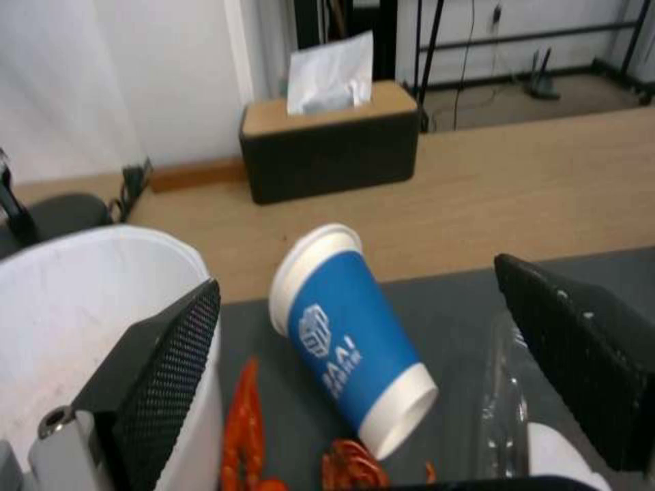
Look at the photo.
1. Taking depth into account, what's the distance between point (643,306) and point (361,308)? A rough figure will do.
29cm
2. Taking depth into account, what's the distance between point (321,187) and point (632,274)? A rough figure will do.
35cm
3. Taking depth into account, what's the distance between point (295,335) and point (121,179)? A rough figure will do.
41cm
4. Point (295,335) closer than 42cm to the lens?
yep
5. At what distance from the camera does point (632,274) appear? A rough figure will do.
34cm
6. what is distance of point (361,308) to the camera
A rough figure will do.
23cm
